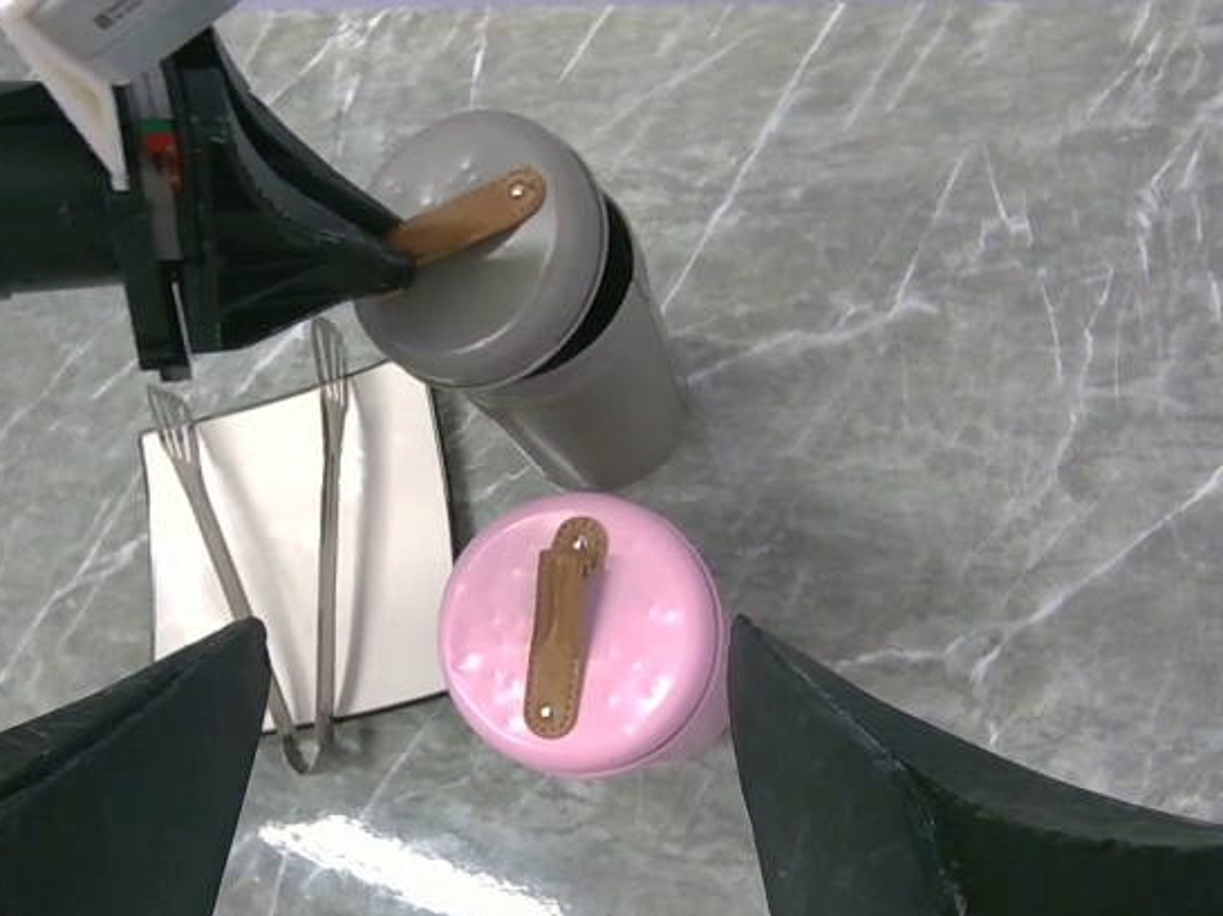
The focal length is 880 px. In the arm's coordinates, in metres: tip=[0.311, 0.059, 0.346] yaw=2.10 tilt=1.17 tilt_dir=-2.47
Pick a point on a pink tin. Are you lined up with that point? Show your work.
Pink tin: pixel (657, 637)
Where the gripper would land if lowered vertically: (674, 714)
Error right in the picture ~ -0.004 m
Error up in the picture ~ 0.027 m
Picture right, in the arm's axes = (cos(yaw), sin(yaw)) = (cos(2.10), sin(2.10)) = (-0.505, 0.863)
Picture up, in the arm's axes = (-sin(yaw), cos(yaw)) = (-0.863, -0.505)
Move = error right * picture right + error up * picture up = -0.004 * (-0.505, 0.863) + 0.027 * (-0.863, -0.505) = (-0.021, -0.017) m
New position = tip + move = (0.311, 0.059) + (-0.021, -0.017) = (0.290, 0.042) m
Distance to move = sqrt((-0.021)**2 + (-0.017)**2) = 0.027 m
Lined up (within 0.02 m)? 0.027 >= 0.02, so no
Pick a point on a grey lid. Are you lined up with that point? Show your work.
Grey lid: pixel (489, 312)
Where the gripper would land if lowered vertically: (674, 714)
Error right in the picture ~ -0.056 m
Error up in the picture ~ 0.148 m
Picture right, in the arm's axes = (cos(yaw), sin(yaw)) = (cos(2.10), sin(2.10)) = (-0.505, 0.863)
Picture up, in the arm's axes = (-sin(yaw), cos(yaw)) = (-0.863, -0.505)
Move = error right * picture right + error up * picture up = -0.056 * (-0.505, 0.863) + 0.148 * (-0.863, -0.505) = (-0.099, -0.123) m
New position = tip + move = (0.311, 0.059) + (-0.099, -0.123) = (0.212, -0.064) m
Distance to move = sqrt((-0.099)**2 + (-0.123)**2) = 0.158 m
Lined up (within 0.02 m)? 0.158 >= 0.02, so no
